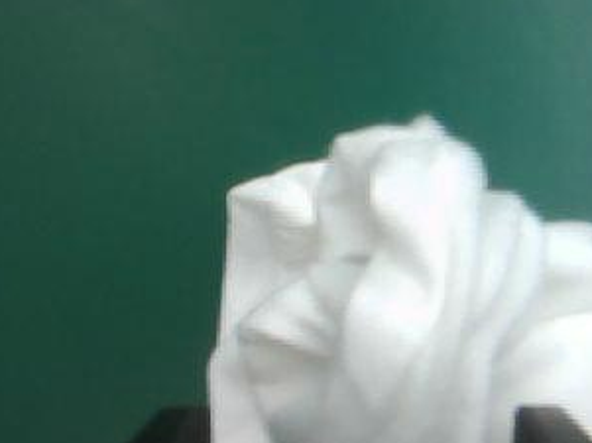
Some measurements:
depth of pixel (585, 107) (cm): 16.6
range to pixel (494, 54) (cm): 17.3
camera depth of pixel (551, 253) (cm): 17.6
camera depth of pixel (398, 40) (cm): 17.9
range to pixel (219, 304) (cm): 18.7
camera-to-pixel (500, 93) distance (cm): 17.2
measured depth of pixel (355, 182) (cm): 18.4
